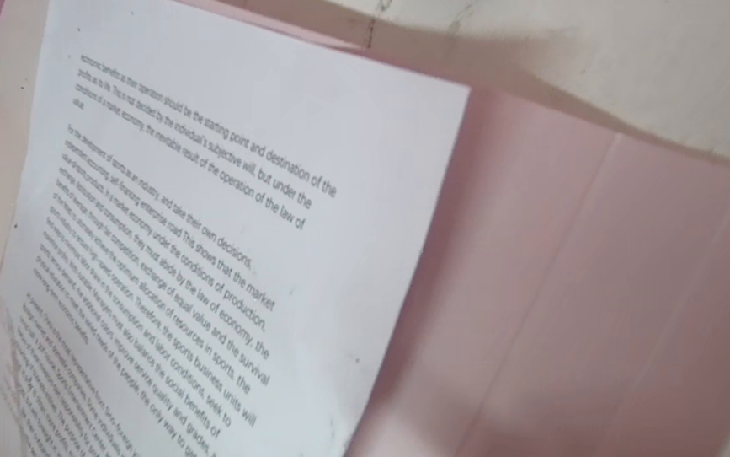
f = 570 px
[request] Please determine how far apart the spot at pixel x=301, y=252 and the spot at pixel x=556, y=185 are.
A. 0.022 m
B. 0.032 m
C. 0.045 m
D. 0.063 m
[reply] D
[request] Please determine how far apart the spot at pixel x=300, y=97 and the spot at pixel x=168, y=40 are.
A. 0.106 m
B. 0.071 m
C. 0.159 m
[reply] B
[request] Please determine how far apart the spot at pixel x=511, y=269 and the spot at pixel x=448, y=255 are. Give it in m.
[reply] 0.014 m
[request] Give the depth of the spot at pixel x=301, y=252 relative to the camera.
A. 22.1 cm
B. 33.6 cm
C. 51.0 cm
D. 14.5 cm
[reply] D
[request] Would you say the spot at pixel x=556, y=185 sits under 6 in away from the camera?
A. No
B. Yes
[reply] B
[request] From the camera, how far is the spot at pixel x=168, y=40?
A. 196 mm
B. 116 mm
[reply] A
